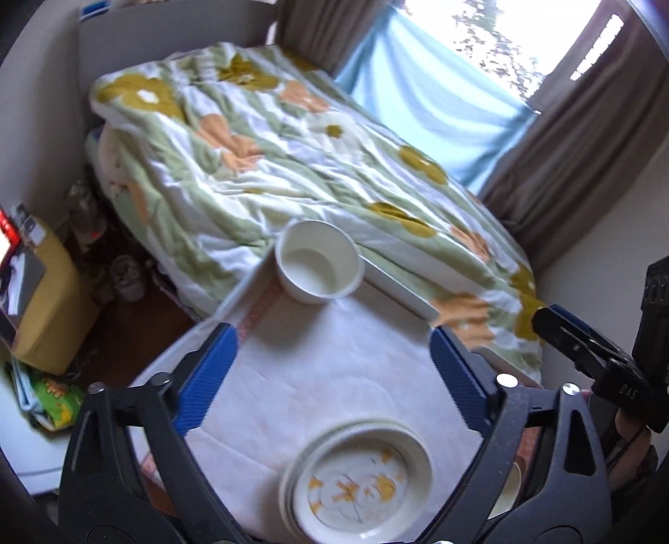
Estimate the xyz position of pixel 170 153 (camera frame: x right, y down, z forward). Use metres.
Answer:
(-0.371, -0.239, 0.471)

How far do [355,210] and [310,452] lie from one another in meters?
0.579

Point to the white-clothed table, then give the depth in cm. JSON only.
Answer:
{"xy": [376, 335], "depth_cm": 34.1}

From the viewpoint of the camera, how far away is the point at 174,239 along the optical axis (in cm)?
47.9

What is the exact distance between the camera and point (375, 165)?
2.958ft

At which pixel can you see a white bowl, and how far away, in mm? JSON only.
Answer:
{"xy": [317, 267], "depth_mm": 359}

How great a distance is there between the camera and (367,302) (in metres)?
0.363

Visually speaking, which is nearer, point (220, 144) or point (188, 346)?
point (188, 346)

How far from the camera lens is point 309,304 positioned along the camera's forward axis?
32.7cm

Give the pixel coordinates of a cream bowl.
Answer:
(507, 486)

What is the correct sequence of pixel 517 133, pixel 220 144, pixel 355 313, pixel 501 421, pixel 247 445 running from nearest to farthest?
1. pixel 501 421
2. pixel 247 445
3. pixel 355 313
4. pixel 220 144
5. pixel 517 133

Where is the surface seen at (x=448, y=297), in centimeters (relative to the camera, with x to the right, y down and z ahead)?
(34.7, 11.8, 71.2)

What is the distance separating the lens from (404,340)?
35.3 cm

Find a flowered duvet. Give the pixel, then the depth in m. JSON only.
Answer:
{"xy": [314, 158], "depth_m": 0.789}

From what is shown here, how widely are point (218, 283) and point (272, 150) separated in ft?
1.529

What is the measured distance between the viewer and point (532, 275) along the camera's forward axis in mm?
1008

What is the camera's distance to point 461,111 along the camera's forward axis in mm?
1093

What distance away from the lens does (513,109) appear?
938mm

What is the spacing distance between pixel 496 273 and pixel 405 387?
83.0cm

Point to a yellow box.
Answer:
[45,301]

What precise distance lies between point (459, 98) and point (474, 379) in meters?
1.458

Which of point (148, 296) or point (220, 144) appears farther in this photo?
point (148, 296)
